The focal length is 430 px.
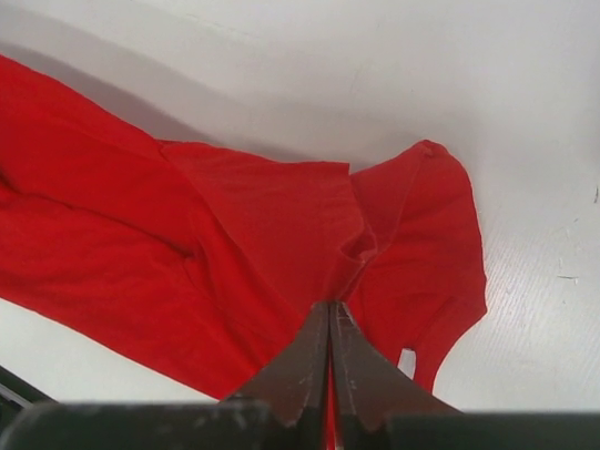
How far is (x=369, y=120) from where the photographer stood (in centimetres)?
37.9

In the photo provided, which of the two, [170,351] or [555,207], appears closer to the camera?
[555,207]

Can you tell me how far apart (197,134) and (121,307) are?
19.4 cm

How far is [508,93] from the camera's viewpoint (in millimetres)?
347

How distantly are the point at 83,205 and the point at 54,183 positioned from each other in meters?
0.042

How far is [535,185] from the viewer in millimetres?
344

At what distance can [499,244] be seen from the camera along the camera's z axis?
35.2 centimetres

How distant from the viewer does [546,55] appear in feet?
1.111

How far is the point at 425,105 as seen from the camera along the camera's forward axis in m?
0.366

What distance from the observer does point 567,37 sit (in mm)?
334

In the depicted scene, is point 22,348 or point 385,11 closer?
point 385,11

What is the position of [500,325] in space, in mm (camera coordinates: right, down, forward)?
(168, 84, 353)

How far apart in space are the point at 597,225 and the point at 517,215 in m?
0.060

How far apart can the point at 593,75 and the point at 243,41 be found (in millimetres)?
296

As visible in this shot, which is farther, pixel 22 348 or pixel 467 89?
pixel 22 348

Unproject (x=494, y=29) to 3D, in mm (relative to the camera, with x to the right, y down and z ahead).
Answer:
(157, -159, 349)

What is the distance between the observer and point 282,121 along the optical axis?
0.400 metres

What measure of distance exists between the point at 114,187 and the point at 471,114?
1.147 feet

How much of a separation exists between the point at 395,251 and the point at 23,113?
1.378 ft

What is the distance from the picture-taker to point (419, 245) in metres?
0.366

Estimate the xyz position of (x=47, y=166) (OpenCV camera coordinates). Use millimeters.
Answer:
(-271, -62, 471)
